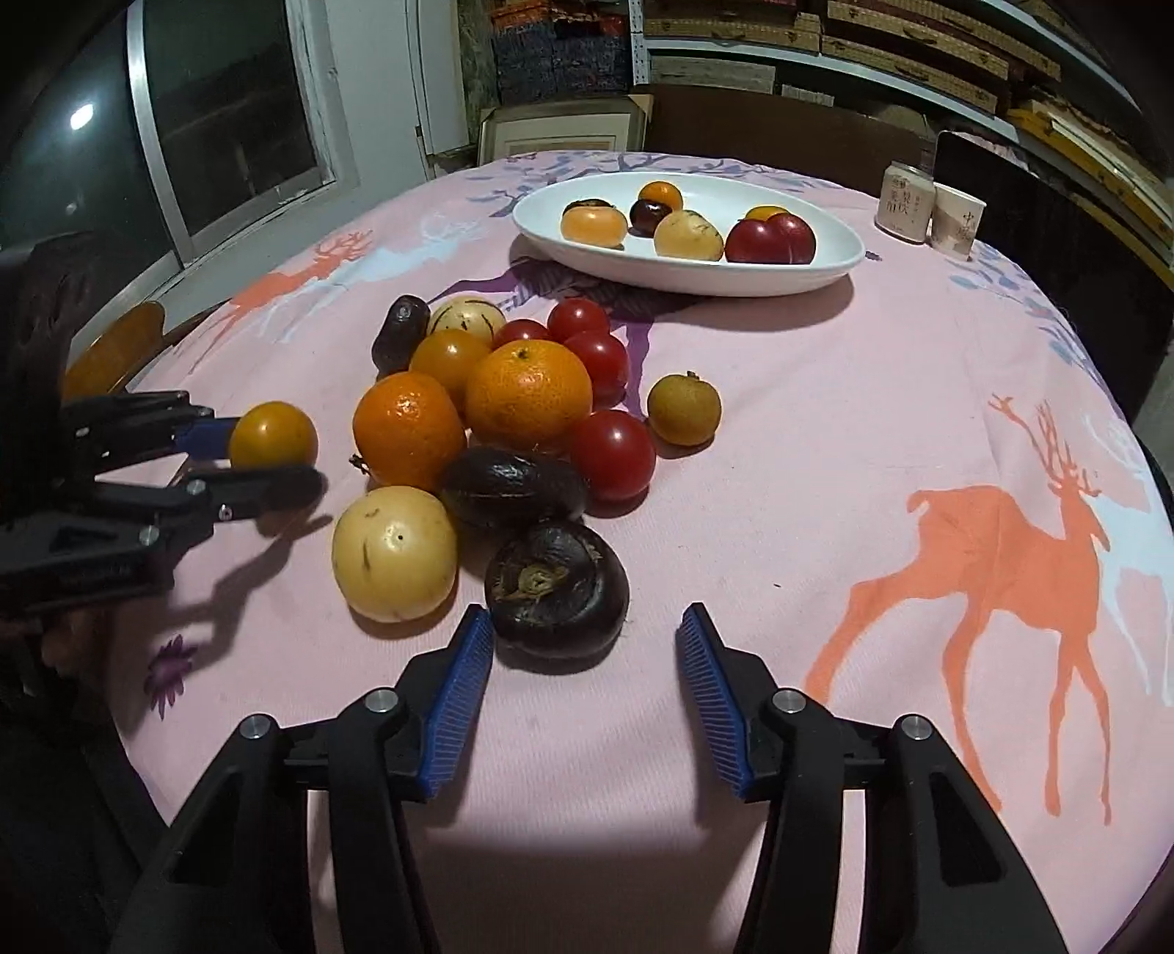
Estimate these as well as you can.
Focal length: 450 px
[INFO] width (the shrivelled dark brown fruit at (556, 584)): 3.9 centimetres
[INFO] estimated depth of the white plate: 34.1 centimetres
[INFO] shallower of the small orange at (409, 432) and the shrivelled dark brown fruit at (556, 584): the shrivelled dark brown fruit
